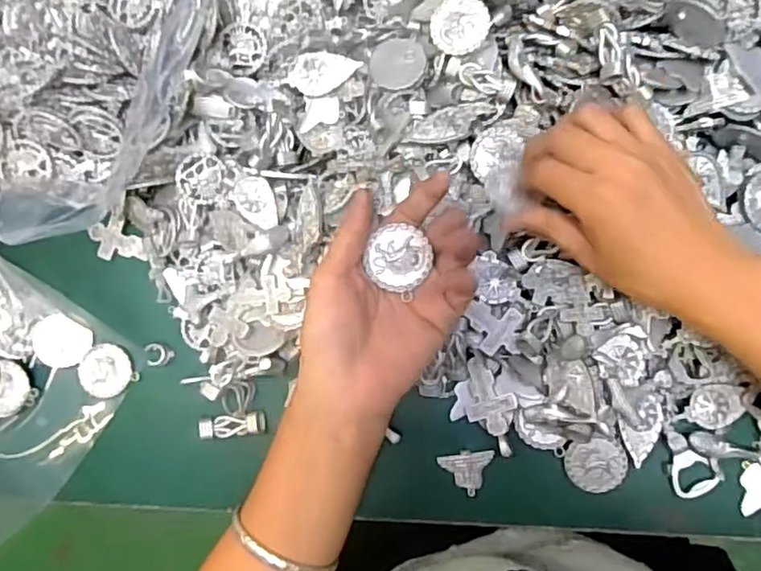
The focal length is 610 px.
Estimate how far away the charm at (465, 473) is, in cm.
39.9
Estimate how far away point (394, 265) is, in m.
0.336
